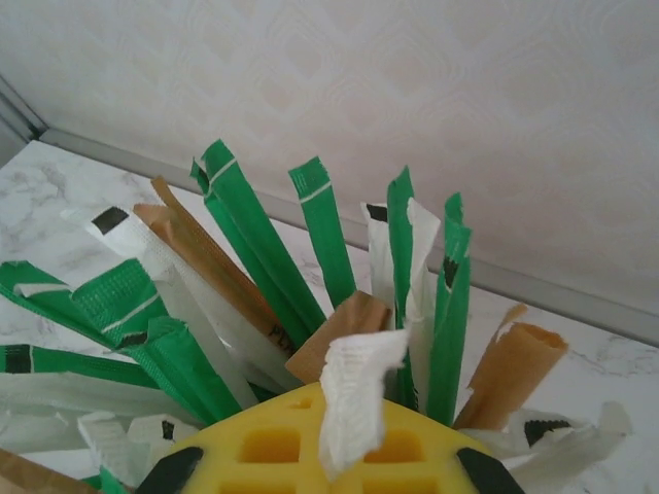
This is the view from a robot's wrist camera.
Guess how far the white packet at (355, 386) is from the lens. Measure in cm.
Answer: The depth is 6.4 cm.
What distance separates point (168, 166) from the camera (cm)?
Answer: About 44.5 cm.
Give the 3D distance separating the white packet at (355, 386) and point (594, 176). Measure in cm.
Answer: Roughly 21.7 cm in a straight line.
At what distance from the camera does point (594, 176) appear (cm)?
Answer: 21.8 cm, roughly.
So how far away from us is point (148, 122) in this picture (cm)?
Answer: Looks like 40.7 cm.
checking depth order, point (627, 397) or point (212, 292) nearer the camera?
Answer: It's point (212, 292).
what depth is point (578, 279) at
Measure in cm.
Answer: 29.8 cm, roughly.
